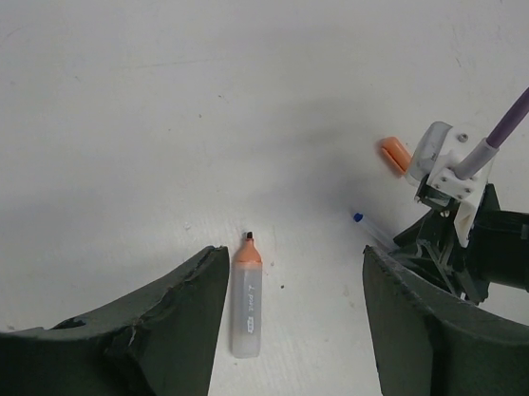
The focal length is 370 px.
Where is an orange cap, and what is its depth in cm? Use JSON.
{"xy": [248, 254], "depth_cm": 31.3}
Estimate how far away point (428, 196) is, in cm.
23.8
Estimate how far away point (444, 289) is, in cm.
28.4
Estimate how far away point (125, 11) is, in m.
0.307
